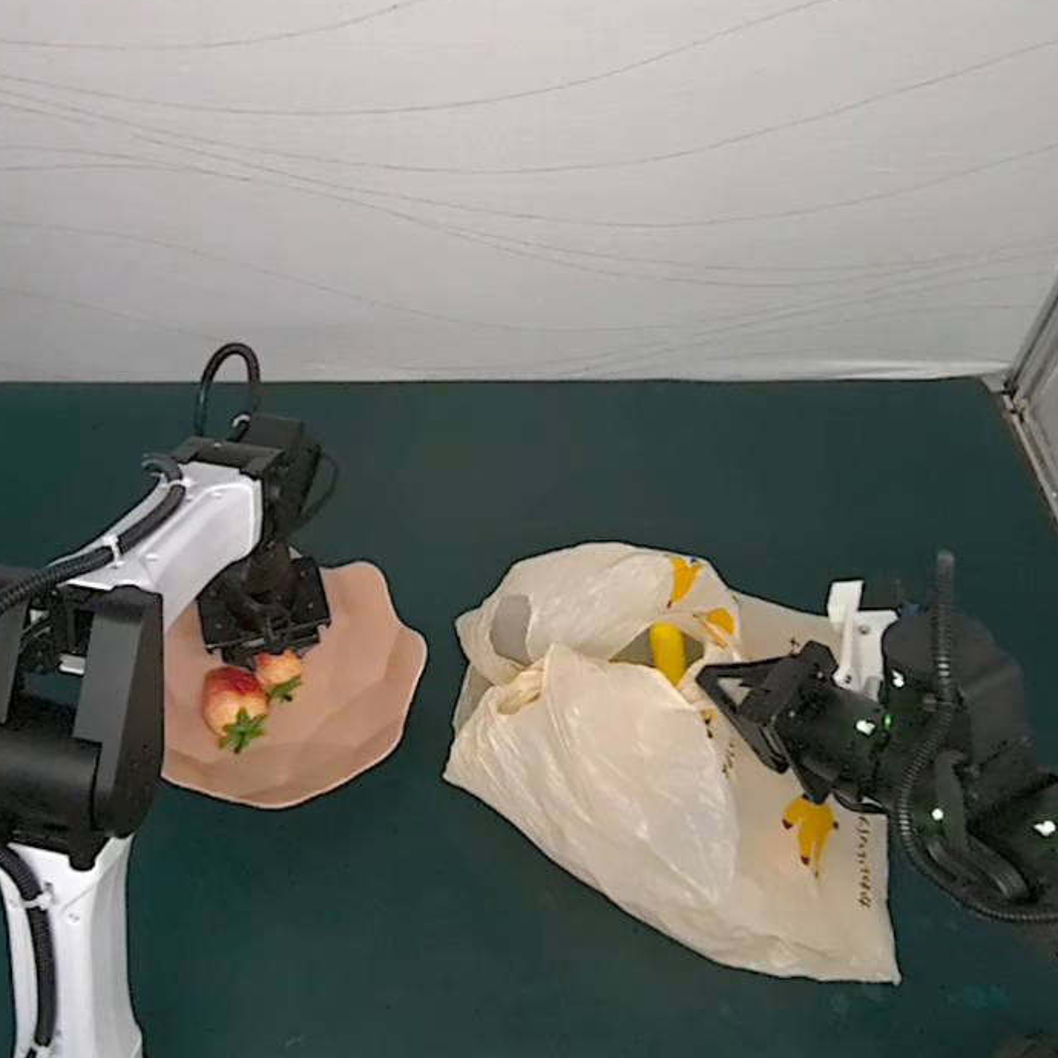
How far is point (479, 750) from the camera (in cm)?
83.3
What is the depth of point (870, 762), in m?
0.666
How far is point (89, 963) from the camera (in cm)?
59.7
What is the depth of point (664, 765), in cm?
77.7
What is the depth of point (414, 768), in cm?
88.8
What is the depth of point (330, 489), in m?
0.899
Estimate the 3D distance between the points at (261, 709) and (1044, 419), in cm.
94.5
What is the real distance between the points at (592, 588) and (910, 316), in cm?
55.1
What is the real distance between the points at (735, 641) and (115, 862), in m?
0.441
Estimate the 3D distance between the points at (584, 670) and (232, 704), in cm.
32.4
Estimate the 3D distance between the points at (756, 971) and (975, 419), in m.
0.716
